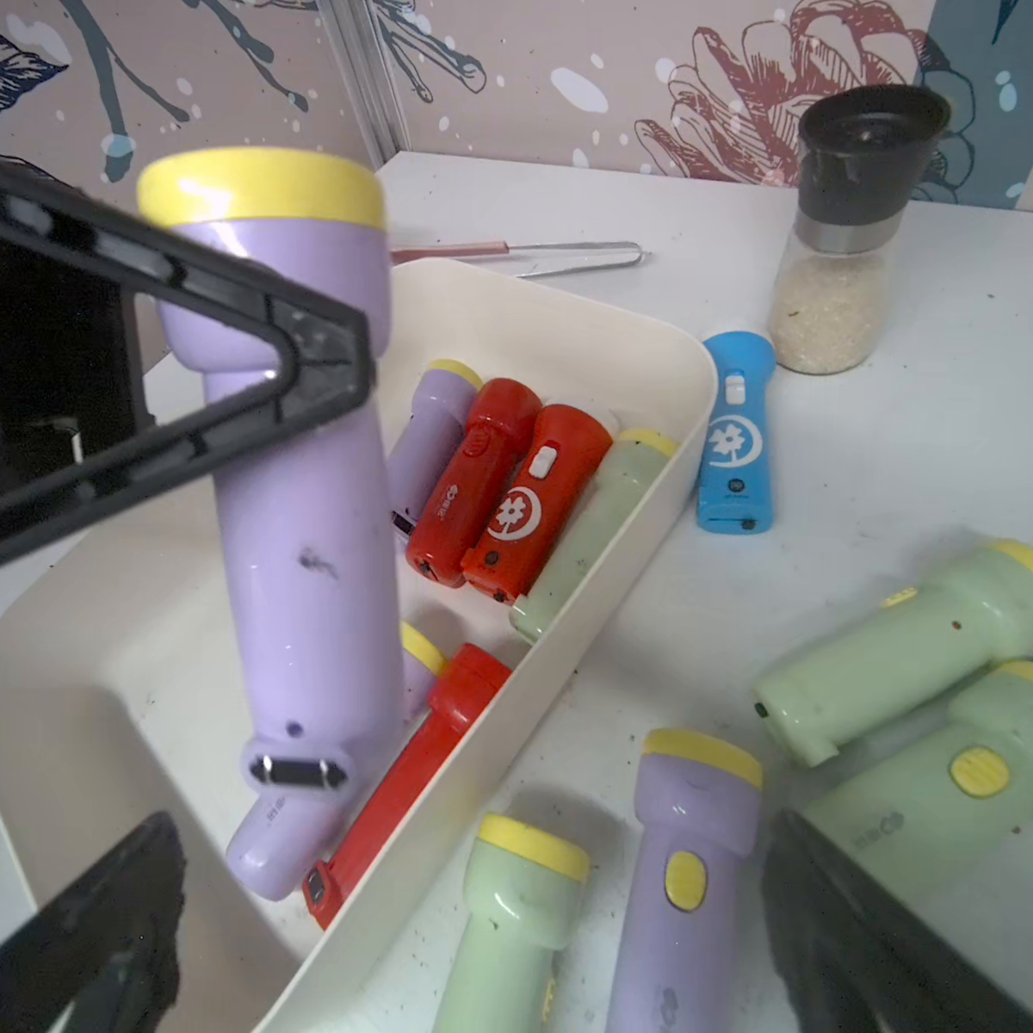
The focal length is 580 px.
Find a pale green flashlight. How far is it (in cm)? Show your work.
Pixel: (516, 919)
Edges: (467, 923), (565, 948)
Size in pixels = sqrt((565 - 467)^2 + (948 - 923)^2) = 101 px
Actual size: about 3.7 cm
Distance = focal length * actual size / size in pixels = 580 * 3.7 / 101 = 21.2 cm
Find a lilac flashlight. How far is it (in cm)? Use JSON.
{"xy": [315, 535], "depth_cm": 10.2}
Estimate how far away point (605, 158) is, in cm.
59.5
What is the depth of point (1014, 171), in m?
0.415
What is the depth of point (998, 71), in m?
0.390
